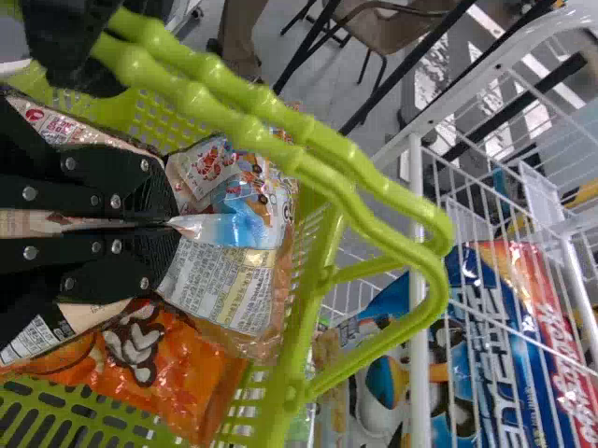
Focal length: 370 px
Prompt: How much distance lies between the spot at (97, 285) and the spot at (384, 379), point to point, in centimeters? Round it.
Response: About 36 centimeters, straight-line.

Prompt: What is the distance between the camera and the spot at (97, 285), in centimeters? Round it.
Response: Close to 13 centimeters.

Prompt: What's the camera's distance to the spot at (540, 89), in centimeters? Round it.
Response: The camera is 163 centimeters from the spot at (540, 89).

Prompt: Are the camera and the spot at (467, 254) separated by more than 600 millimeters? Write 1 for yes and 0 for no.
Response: 0

